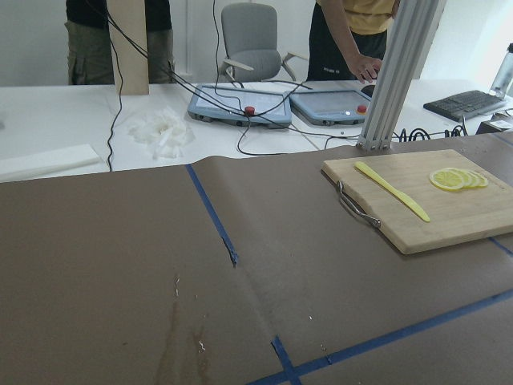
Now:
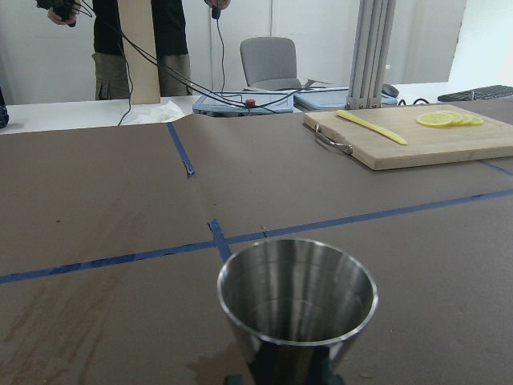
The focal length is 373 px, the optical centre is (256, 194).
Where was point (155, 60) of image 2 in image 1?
[145, 53]
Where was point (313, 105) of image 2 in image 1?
[310, 114]
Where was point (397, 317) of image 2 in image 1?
out of view
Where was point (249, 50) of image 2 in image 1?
[230, 18]
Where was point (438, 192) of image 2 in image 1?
[464, 290]
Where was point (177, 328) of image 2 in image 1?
out of view
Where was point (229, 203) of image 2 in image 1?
[284, 309]
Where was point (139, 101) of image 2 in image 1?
[126, 91]
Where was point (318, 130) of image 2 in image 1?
[342, 190]
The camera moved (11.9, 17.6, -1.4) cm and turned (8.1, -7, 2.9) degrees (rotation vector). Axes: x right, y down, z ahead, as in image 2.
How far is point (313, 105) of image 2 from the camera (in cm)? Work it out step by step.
In image 1: (310, 114)
Lens distortion: small
Corrected for the turn = (310, 114) rotated by (-8.1, 7, -2.9) degrees = (353, 163)
Parallax in y = 163 − 105 = 58 px
Pixels from centre = 163 − 194 = -31 px
Depth = (focal length × move down − pixels from centre × move ahead) / parallax = (373 × 17.6 − (-31) × (-1.4)) / 58 = (6564.8 − 43.4) / 58 = 6521.4 / 58 = 112.4 cm
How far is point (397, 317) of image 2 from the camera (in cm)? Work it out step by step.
In image 1: out of view, so can't triangulate
Depth ≈ 26.1 cm
